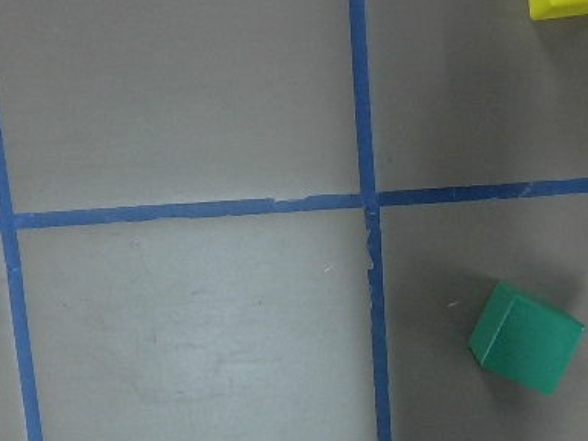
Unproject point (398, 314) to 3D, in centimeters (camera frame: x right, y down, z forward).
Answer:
(7.1, 6.4, 47.5)

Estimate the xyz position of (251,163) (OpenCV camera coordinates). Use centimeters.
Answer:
(-2.7, -3.7, 46.9)

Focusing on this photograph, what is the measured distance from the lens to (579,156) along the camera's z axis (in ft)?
1.488

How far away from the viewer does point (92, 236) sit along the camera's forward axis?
483 mm

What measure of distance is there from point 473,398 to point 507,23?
0.825 ft

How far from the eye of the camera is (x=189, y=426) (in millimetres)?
494

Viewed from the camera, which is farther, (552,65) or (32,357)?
(32,357)

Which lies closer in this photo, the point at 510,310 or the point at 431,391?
the point at 510,310

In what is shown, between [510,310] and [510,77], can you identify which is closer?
[510,310]

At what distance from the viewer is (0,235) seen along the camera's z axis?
1.598 ft

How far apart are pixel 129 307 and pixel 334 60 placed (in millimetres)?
213

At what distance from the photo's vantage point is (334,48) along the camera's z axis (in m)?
0.457

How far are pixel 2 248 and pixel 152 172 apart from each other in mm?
113

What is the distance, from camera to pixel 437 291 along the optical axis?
47.1cm

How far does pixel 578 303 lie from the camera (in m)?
0.465

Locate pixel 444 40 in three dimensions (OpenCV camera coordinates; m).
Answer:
(0.097, -0.115, 0.451)

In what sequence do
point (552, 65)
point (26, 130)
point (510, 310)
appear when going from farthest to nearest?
point (26, 130)
point (552, 65)
point (510, 310)

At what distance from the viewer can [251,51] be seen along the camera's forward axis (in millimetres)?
461

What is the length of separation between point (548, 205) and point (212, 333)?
0.794ft

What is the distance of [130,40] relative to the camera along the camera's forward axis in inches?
18.34

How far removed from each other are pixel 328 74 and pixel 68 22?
0.550 ft

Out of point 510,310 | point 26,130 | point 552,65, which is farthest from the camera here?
point 26,130

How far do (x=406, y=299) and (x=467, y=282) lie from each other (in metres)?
0.043
